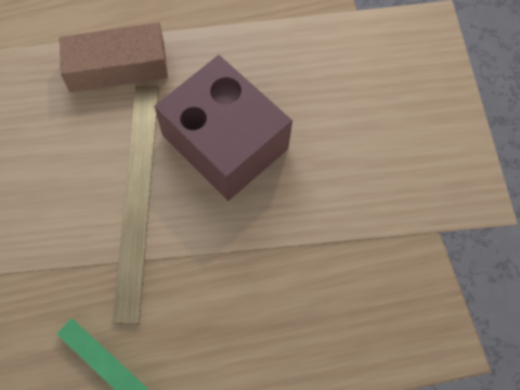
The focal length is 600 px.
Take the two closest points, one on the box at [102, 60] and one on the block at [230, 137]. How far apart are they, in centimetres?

5.1

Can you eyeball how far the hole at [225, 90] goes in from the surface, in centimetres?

1.4

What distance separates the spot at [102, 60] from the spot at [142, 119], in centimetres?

7.8

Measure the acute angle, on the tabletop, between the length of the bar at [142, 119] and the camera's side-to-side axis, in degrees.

90

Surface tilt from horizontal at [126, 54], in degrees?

0

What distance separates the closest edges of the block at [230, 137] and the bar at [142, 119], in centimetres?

0.8

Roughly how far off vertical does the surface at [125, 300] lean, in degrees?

90

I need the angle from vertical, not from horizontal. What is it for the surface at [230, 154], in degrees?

90

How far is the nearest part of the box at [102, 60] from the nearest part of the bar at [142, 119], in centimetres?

0.6

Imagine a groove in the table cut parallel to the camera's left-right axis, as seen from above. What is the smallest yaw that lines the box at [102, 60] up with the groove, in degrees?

9

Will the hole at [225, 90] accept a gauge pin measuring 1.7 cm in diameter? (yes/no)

Yes.

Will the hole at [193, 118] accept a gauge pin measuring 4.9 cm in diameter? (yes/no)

No.

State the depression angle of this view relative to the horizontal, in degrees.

68

